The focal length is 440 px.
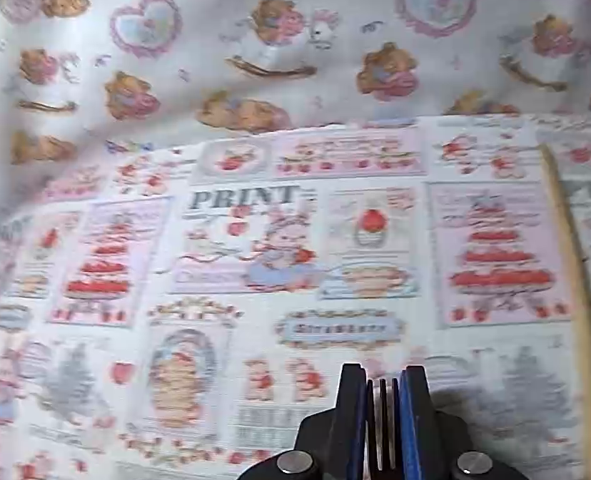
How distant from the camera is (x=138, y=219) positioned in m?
0.214

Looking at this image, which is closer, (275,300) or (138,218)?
(275,300)

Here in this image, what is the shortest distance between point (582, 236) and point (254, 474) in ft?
0.521

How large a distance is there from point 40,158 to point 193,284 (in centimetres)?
15.7

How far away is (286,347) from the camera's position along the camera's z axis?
0.504 feet

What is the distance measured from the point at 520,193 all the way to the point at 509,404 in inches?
3.85

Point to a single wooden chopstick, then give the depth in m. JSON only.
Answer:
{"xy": [576, 302], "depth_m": 0.137}

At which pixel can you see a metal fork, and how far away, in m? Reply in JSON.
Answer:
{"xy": [385, 431], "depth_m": 0.111}

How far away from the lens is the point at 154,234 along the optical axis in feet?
0.670

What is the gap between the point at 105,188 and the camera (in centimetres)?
23.6

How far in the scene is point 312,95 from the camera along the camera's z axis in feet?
0.717

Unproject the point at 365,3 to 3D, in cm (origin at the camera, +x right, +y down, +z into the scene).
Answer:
(2.7, -10.7, 17.5)

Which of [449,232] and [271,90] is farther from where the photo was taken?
[271,90]

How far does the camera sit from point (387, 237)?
6.90 inches

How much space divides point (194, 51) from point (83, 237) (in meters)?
0.109

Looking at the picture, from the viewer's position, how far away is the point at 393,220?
18.0cm

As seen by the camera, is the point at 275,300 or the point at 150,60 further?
the point at 150,60

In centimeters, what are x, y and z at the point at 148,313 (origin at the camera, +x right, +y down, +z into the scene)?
(-6.3, 3.0, 17.6)

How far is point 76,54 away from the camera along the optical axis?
0.630ft
